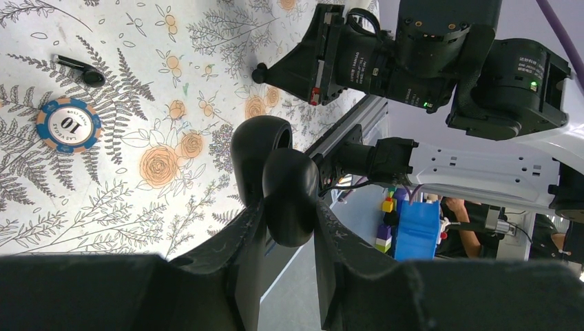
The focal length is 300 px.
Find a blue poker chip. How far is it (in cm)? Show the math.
Position in the image: (67, 120)
Endpoints: (69, 98), (69, 153)
Span in the image = 153 - 98 = 55 px
Actual span ≈ 4.0 cm
Distance = focal length * actual span / span in the image = 300 * 4.0 / 55 = 21.8 cm
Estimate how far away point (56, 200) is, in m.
0.22
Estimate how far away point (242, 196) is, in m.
0.14
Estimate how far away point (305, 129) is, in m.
0.49
